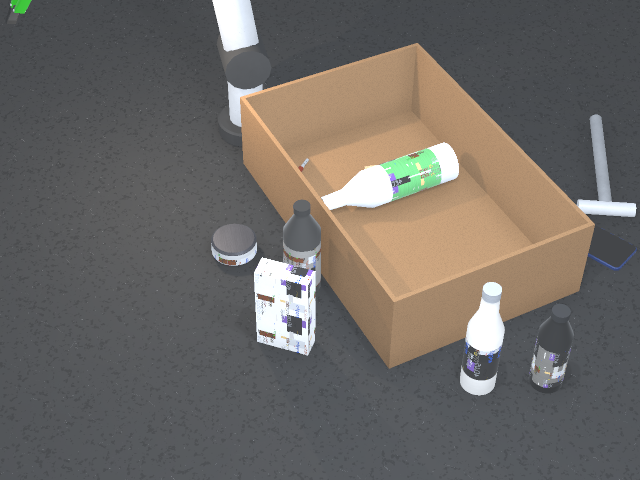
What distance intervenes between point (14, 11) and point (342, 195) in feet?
2.249

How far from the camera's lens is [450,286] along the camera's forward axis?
1914 millimetres

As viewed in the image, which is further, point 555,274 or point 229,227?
point 229,227

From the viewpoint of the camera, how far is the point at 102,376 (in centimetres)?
197.2

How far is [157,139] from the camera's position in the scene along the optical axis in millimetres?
2416

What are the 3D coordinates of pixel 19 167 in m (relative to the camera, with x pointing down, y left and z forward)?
(-0.147, 0.610, 2.351)

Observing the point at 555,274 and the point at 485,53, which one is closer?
the point at 555,274

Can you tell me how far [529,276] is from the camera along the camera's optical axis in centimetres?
200.8

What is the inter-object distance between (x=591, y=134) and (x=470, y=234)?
400mm

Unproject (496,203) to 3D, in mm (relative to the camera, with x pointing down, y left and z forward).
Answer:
(-72, -347, 2277)

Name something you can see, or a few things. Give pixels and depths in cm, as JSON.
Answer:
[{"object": "box", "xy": [285, 305], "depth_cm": 193.4}]

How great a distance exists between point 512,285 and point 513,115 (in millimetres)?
596

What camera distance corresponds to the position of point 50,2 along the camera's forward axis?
277.5 centimetres

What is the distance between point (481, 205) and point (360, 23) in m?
0.665

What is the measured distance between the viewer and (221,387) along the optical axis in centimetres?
195.7

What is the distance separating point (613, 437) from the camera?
1889mm

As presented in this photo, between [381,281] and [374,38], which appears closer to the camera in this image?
[381,281]

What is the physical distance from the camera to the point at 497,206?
2273 mm
